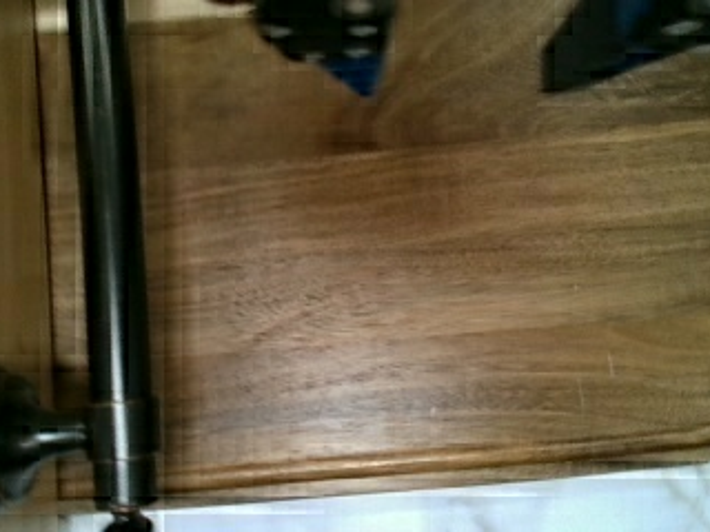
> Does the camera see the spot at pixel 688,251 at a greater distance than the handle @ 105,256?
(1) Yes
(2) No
(1) Yes
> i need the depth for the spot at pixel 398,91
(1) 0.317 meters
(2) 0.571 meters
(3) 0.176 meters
(1) 0.317 meters
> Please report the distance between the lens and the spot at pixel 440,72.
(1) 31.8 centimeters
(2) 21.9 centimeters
(1) 31.8 centimeters
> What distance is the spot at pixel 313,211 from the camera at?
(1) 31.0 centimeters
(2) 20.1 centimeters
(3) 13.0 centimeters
(1) 31.0 centimeters
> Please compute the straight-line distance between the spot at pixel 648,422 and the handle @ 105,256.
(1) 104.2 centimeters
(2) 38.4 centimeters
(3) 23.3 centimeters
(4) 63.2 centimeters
(3) 23.3 centimeters
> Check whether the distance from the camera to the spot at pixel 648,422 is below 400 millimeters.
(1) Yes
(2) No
(1) Yes
